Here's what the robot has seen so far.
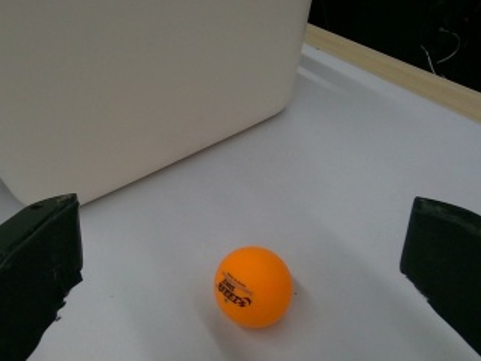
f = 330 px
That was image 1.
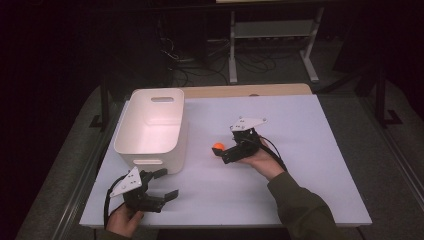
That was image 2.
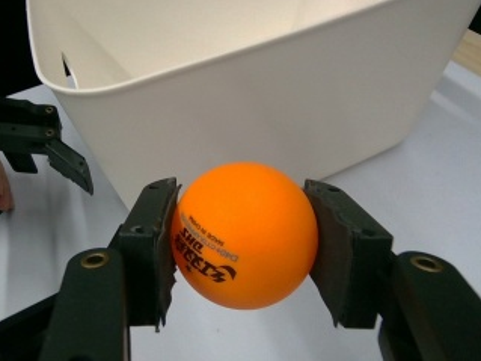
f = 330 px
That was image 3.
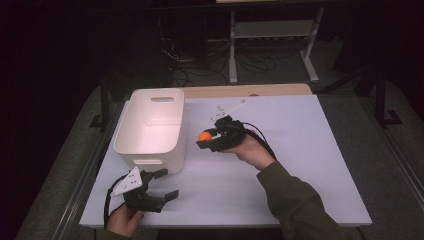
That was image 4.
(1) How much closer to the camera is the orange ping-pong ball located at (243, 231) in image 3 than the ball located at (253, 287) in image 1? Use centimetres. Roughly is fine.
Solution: 9
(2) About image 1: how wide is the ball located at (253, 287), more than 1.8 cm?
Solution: yes
